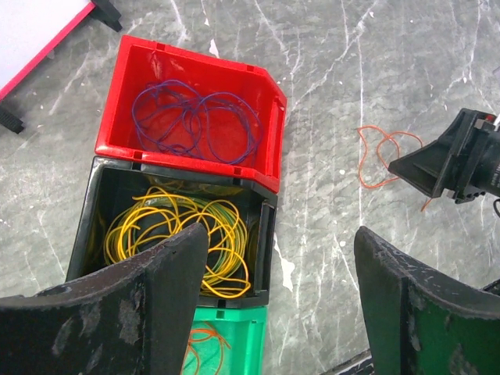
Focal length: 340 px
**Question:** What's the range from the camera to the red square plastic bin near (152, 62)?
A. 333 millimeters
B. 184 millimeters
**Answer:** A

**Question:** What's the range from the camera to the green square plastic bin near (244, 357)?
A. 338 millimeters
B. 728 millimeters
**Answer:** A

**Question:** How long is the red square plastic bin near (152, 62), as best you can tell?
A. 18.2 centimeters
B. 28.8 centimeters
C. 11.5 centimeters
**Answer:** A

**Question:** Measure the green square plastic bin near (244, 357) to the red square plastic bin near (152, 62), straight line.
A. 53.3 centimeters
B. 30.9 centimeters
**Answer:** B

